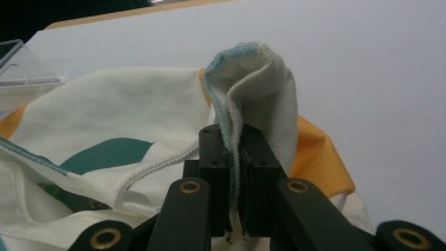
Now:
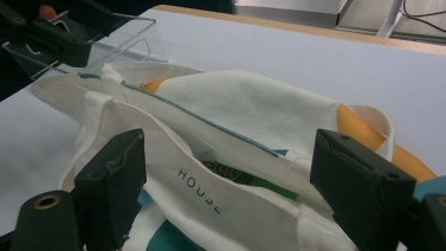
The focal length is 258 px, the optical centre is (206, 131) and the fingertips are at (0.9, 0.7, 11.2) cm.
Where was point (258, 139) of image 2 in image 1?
[139, 137]
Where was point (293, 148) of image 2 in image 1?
[176, 135]
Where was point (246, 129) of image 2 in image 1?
[126, 129]
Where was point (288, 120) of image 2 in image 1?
[163, 105]
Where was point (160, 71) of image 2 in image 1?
[28, 94]
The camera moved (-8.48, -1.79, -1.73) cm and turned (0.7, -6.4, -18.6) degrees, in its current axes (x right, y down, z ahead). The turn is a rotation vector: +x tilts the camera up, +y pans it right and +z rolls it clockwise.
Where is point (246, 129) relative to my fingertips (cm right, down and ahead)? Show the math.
Same point in image 1: (126, 129)
Lens distortion: small
With the camera's turn undone = (126, 129) rotated by (-0.7, 6.4, 18.6) degrees = (160, 112)
Shift in x = 160 - 246 = -86 px
Pixels from centre = 160 - 206 = -46 px
Depth = (focal length · move right - pixels from centre · move ahead) / shift = (258 · (-8.48) - (-46) · (-1.73)) / (-86) = (-2187.84 - 79.58) / (-86) = -2267.42 / (-86) = 26.4 cm
Right of the camera = (x - centre x) · depth / focal length = (246 - 206) · 26.4 / 258 = 4.1 cm
Down from the camera = (y - centre y) · depth / focal length = (129 - 131) · 26.4 / 258 = -0.2 cm
Offset = (right, down, depth) - fingertips = (4.1, -0.2, 26.4) - (0.9, 0.7, 11.2) = (3.2, -0.9, 15.2) cm
Would closing now pinch that exact spot? no
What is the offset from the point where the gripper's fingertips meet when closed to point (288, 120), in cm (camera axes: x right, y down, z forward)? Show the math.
Same point in image 1: (163, 105)
Lens distortion: small
With the camera's turn undone = (163, 105) rotated by (-0.7, 6.4, 18.6) degrees = (202, 101)
Shift in x = 202 - 288 = -86 px
Pixels from centre = 202 - 206 = -4 px
Depth = (focal length · move right - pixels from centre · move ahead) / shift = (258 · (-8.48) - (-4) · (-1.73)) / (-86) = (-2187.84 - 6.92) / (-86) = -2194.76 / (-86) = 25.5 cm
Right of the camera = (x - centre x) · depth / focal length = (288 - 206) · 25.5 / 258 = 8.1 cm
Down from the camera = (y - centre y) · depth / focal length = (120 - 131) · 25.5 / 258 = -1.1 cm
Offset = (right, down, depth) - fingertips = (8.1, -1.1, 25.5) - (0.9, 0.7, 11.2) = (7.2, -1.8, 14.3) cm
Would closing now pinch that exact spot? no
